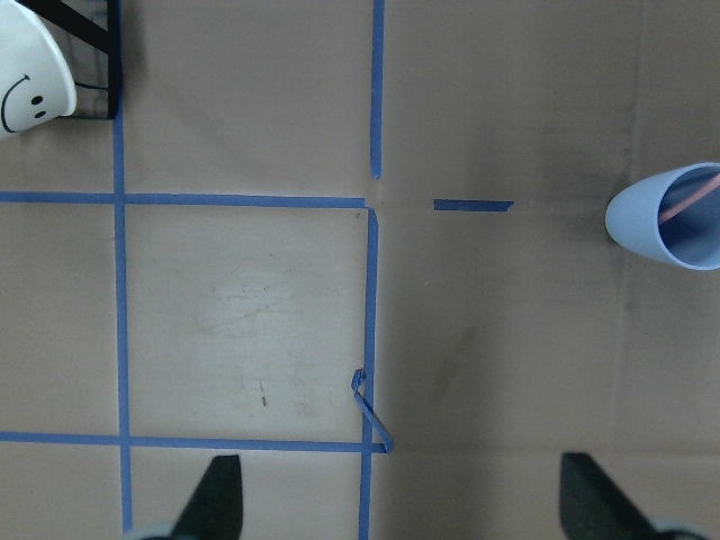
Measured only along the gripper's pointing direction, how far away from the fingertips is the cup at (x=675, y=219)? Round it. About 0.31 meters.
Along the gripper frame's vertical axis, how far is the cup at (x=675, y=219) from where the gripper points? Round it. Move 0.07 meters up.
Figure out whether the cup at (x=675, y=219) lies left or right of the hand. Looks like right.
